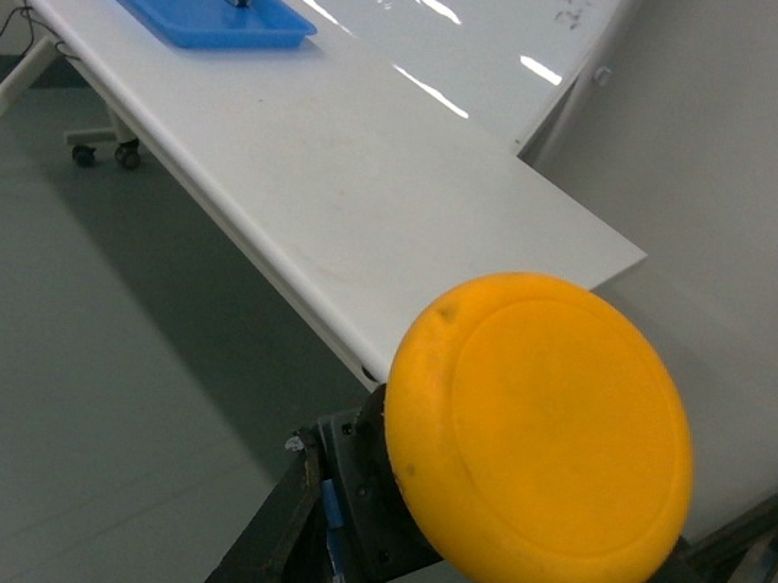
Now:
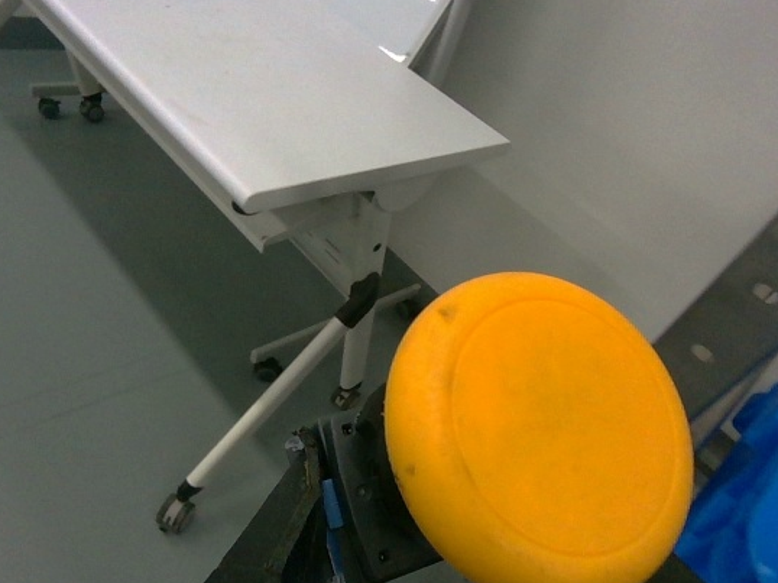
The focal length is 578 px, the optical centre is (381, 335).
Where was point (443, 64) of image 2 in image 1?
[554, 149]
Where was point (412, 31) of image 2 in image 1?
[525, 115]
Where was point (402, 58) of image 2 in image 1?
[511, 145]
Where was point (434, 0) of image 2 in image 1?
[554, 82]
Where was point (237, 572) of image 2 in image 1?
on the gripper
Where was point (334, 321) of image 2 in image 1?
hidden
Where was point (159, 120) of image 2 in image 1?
[283, 274]
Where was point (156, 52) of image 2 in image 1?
[262, 170]
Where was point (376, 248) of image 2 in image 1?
hidden
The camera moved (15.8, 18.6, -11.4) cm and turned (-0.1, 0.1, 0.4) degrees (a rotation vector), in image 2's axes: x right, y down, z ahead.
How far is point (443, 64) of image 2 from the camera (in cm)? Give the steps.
Same point in image 1: (554, 149)
Lens distortion: small
Without the rotation = (554, 149) rotated by (0.1, -0.1, -0.4) degrees = (552, 147)
Disparity in x = 552 - 443 = 109 px
Pixels from centre = 552 - 381 = 171 px
Depth = (focal length * move right - pixels from centre * move ahead) / disparity = (578 * 15.8 - 171 * (-11.4)) / 109 = (9132.4 - (-1949.4)) / 109 = 11081.8 / 109 = 101.7 cm
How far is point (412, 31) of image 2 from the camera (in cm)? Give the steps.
Same point in image 1: (525, 115)
Lens distortion: small
Without the rotation = (525, 115) rotated by (0.1, -0.1, -0.4) degrees = (522, 113)
Disparity in x = 522 - 412 = 110 px
Pixels from centre = 522 - 381 = 141 px
Depth = (focal length * move right - pixels from centre * move ahead) / disparity = (578 * 15.8 - 141 * (-11.4)) / 110 = (9132.4 - (-1607.4)) / 110 = 10739.8 / 110 = 97.6 cm
